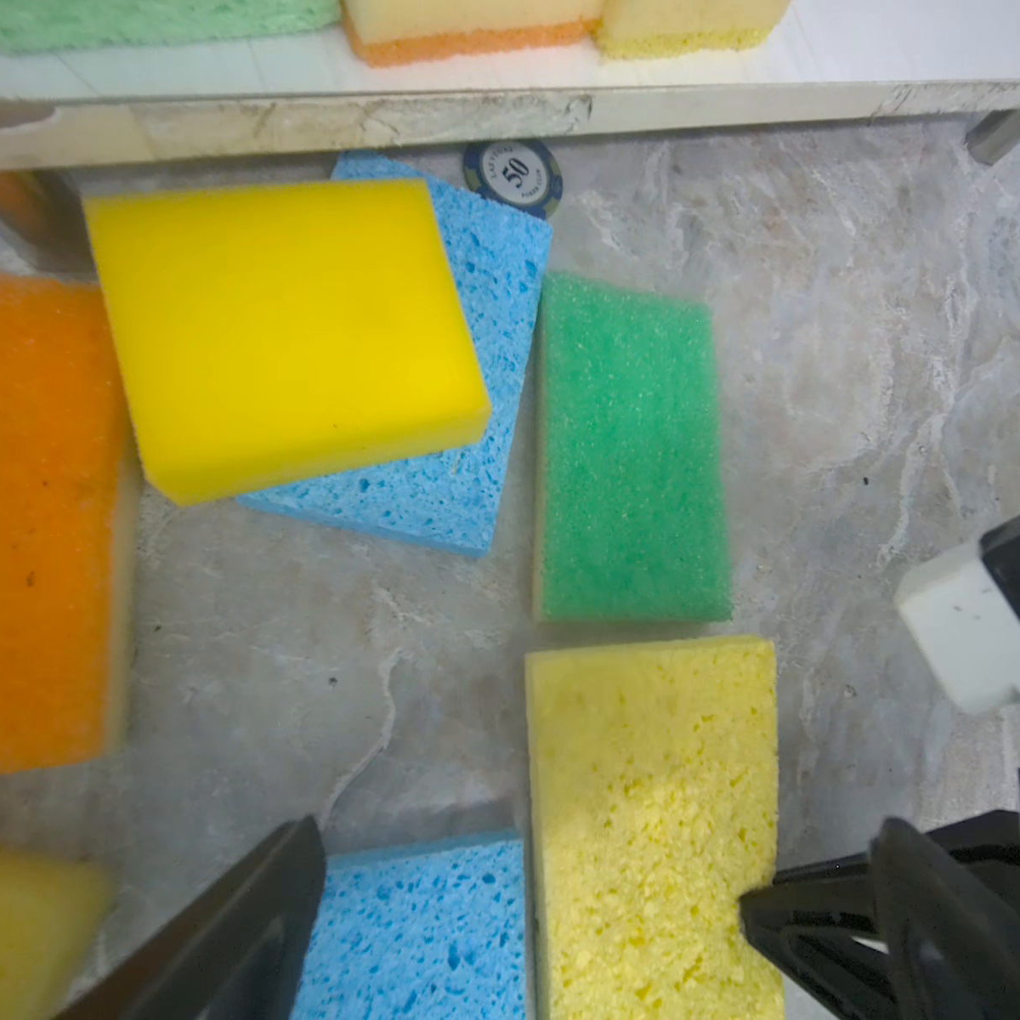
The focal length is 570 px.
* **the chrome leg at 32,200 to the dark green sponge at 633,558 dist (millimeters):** 186
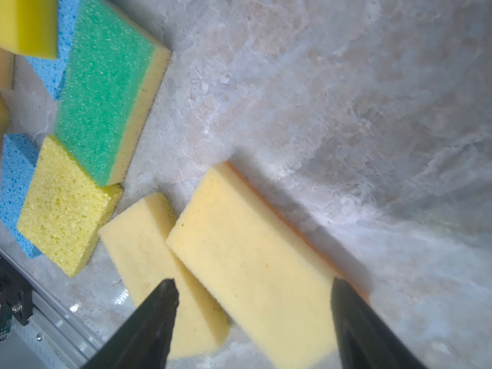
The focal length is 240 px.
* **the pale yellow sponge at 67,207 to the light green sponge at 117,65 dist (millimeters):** 140
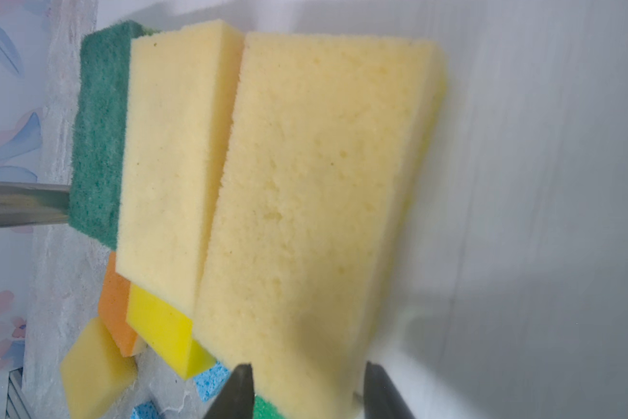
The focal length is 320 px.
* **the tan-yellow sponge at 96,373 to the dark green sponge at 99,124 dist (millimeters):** 254
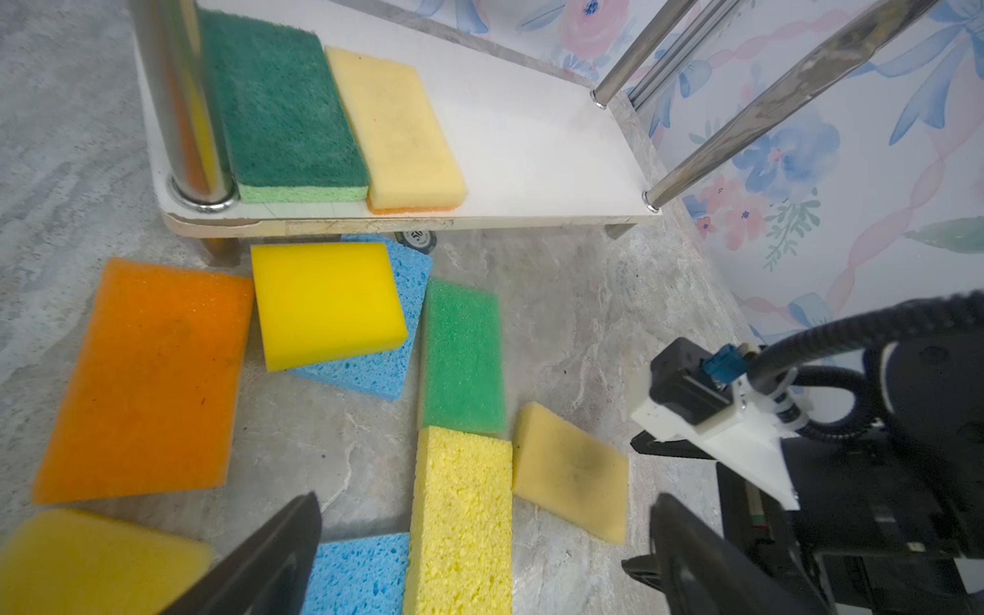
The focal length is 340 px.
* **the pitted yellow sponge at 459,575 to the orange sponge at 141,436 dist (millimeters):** 187
